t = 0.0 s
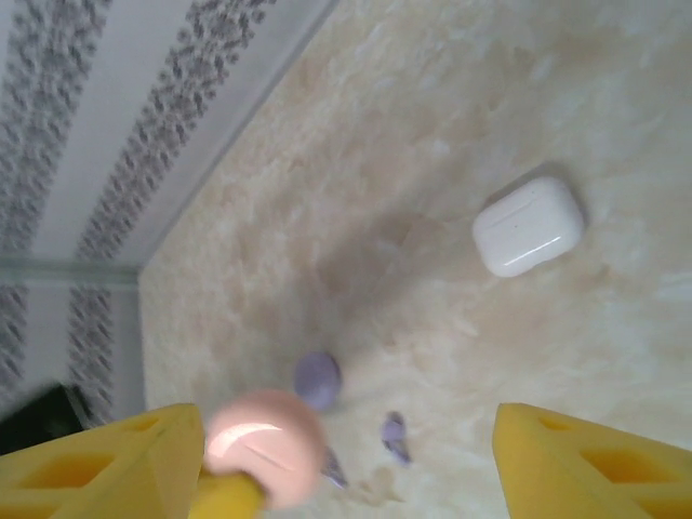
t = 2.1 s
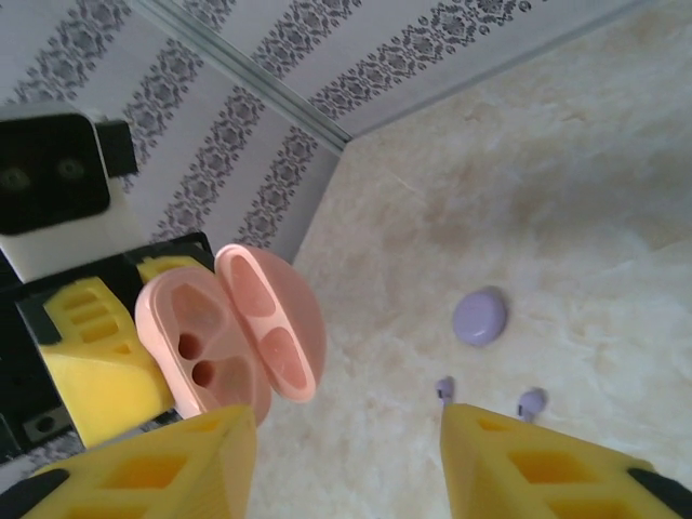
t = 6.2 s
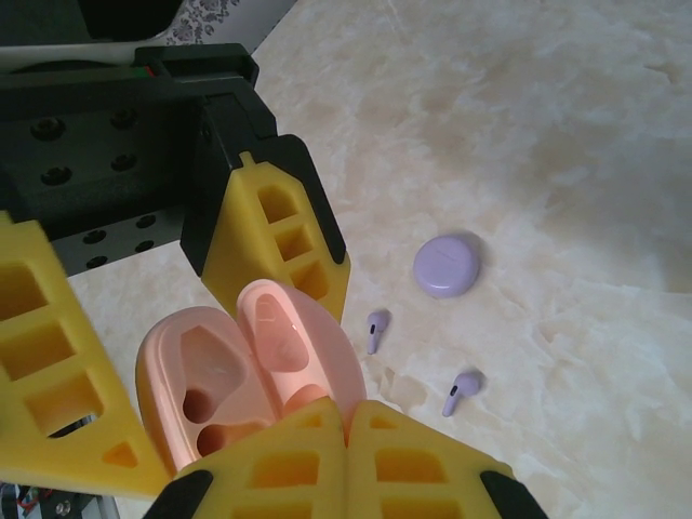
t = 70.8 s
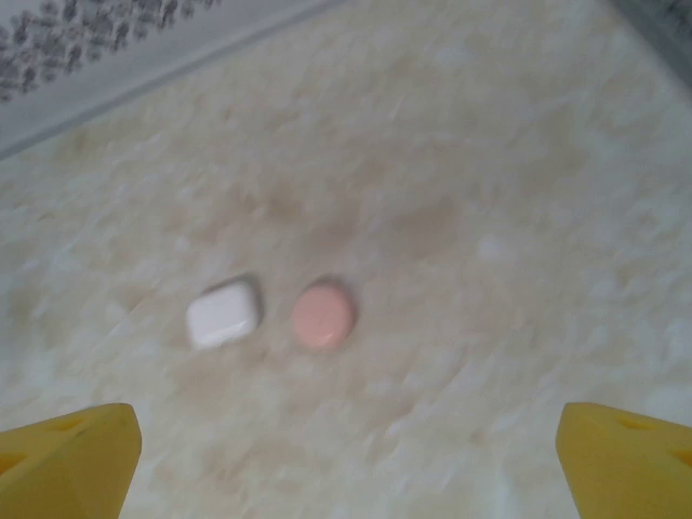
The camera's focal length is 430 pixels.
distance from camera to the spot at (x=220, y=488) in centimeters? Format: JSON {"result_cm": 30.7}
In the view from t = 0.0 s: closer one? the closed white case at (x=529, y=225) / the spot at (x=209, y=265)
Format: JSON {"result": "closed white case at (x=529, y=225)"}
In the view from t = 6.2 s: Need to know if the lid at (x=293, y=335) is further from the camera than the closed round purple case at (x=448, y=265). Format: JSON {"result": false}
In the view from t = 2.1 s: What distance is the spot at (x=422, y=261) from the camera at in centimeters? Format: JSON {"result_cm": 49.8}
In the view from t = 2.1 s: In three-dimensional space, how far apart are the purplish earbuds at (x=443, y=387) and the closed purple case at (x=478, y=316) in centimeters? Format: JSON {"result_cm": 7.1}
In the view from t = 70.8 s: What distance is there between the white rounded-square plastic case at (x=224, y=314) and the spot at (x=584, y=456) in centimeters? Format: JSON {"result_cm": 29.1}
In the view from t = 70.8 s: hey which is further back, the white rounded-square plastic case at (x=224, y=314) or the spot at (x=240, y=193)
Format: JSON {"result": "spot at (x=240, y=193)"}
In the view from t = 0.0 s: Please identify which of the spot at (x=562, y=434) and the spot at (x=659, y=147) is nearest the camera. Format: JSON {"result": "spot at (x=562, y=434)"}
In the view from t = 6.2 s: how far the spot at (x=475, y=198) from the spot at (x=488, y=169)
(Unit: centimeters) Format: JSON {"result_cm": 2.9}
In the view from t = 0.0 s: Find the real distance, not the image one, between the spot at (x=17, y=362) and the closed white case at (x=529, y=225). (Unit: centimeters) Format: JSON {"result_cm": 80.8}
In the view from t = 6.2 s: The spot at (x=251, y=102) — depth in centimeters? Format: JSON {"result_cm": 11.8}
